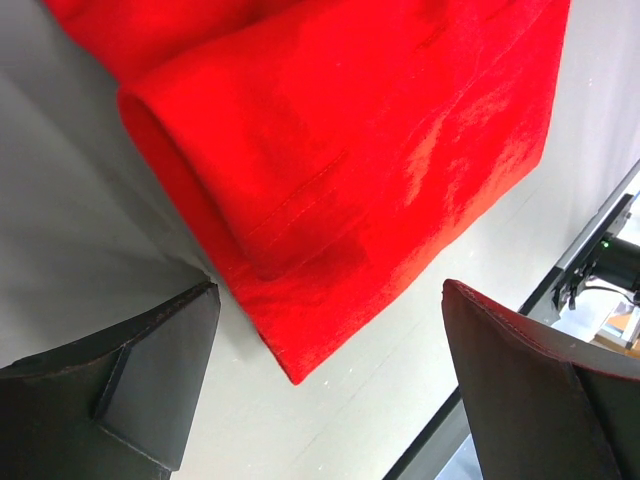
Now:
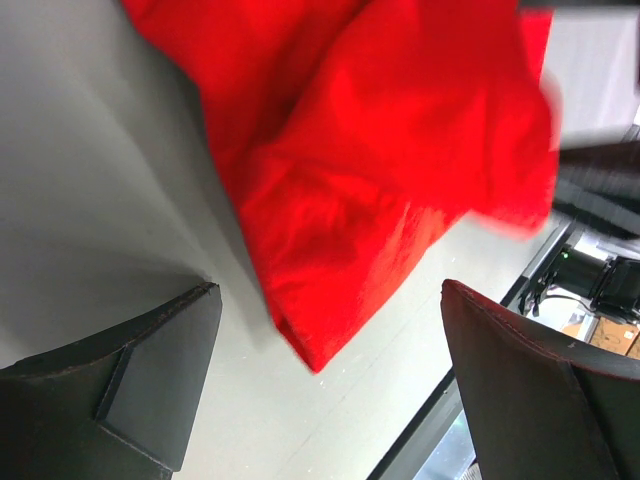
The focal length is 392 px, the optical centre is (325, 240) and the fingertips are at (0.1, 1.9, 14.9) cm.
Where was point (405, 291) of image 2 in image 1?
[416, 288]
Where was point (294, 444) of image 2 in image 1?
[301, 443]
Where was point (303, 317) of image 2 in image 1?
[276, 330]
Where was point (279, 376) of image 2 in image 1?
[277, 377]
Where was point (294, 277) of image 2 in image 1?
[263, 291]
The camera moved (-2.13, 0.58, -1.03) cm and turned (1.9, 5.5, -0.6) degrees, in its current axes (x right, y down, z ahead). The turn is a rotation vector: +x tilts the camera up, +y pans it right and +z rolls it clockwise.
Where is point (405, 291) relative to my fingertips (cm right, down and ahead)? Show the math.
In image 1: (416, 288)
Lens distortion: small
With the camera's turn undone = (416, 288) rotated by (-1.9, -5.5, 0.6) degrees = (377, 301)
Shift in x = 377 - 405 = -28 px
Pixels from centre = 377 - 325 = 52 px
Depth = (focal length × move right - pixels from centre × move ahead) / shift = (392 × (-2.13) - 52 × (-1.03)) / (-28) = (-834.96 - (-53.56)) / (-28) = -781.4 / (-28) = 27.9 cm
Right of the camera = (x - centre x) × depth / focal length = (405 - 325) × 27.9 / 392 = 5.7 cm
Down from the camera = (y - centre y) × depth / focal length = (291 - 240) × 27.9 / 392 = 3.6 cm
From the fingertips = (right, down, depth) - fingertips = (5.7, 3.6, 27.9) - (0.1, 1.9, 14.9) = (5.6, 1.7, 13.0) cm
Would the fingertips close on that exact spot? no
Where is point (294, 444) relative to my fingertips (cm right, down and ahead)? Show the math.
In image 1: (301, 443)
Lens distortion: small
With the camera's turn undone = (301, 443) rotated by (-1.9, -5.5, 0.6) degrees = (260, 462)
Shift in x = 260 - 294 = -34 px
Pixels from centre = 260 - 325 = -65 px
Depth = (focal length × move right - pixels from centre × move ahead) / shift = (392 × (-2.13) - (-65) × (-1.03)) / (-34) = (-834.96 - 66.95) / (-34) = -901.91 / (-34) = 26.5 cm
Right of the camera = (x - centre x) × depth / focal length = (294 - 325) × 26.5 / 392 = -2.1 cm
Down from the camera = (y - centre y) × depth / focal length = (444 - 240) × 26.5 / 392 = 13.8 cm
From the fingertips = (right, down, depth) - fingertips = (-2.1, 13.8, 26.5) - (0.1, 1.9, 14.9) = (-2.2, 11.9, 11.6) cm
Would the fingertips close on that exact spot? no
